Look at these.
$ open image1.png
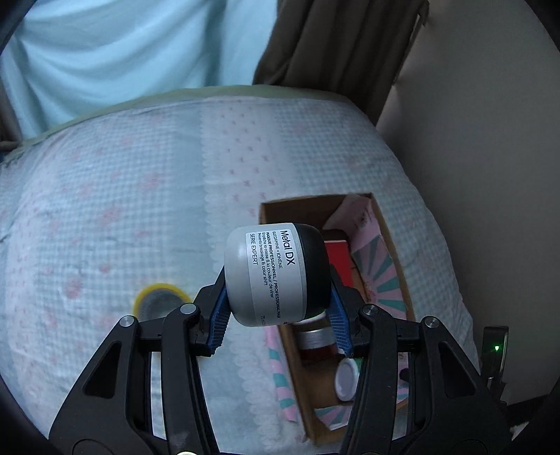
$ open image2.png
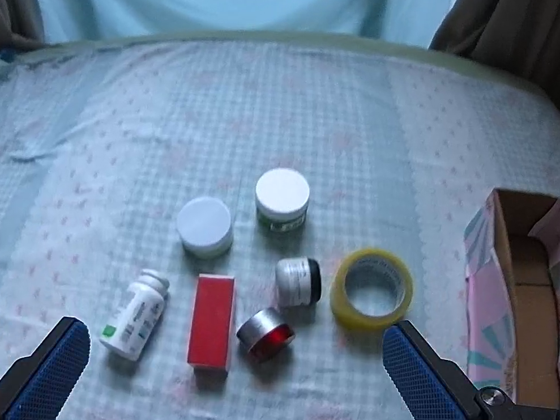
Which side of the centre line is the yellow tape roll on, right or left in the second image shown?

Right

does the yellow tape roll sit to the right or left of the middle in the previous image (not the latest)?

Left

